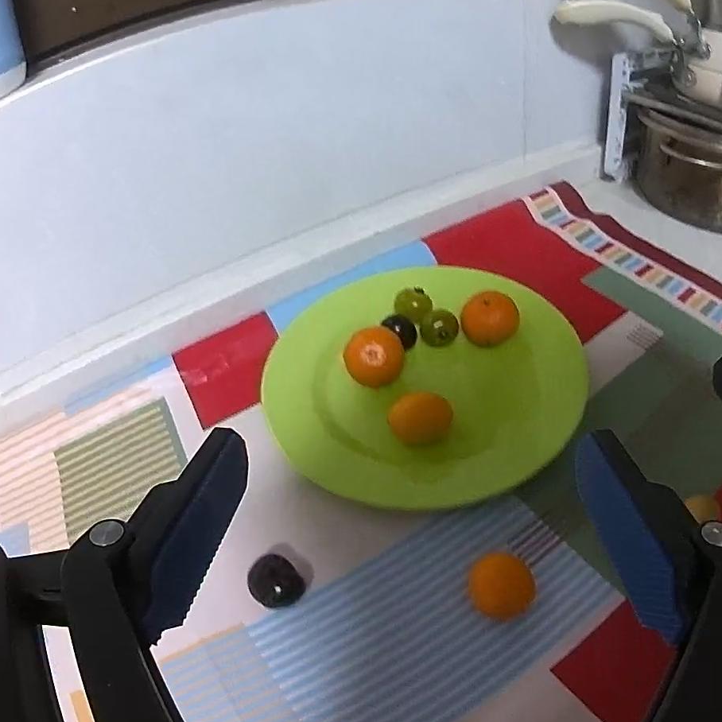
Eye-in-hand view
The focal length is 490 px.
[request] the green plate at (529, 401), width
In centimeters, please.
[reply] 21.5 cm
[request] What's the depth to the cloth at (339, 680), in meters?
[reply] 0.182 m
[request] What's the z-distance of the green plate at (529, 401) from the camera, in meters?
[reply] 0.301 m
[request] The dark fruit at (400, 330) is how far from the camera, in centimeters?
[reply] 34.5 cm
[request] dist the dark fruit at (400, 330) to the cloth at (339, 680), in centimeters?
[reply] 23.1 cm
